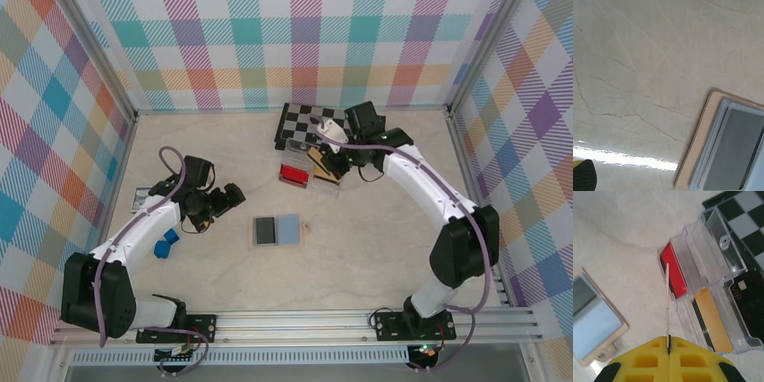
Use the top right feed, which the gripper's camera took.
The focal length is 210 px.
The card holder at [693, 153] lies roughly 0.114 meters from the fingertips.
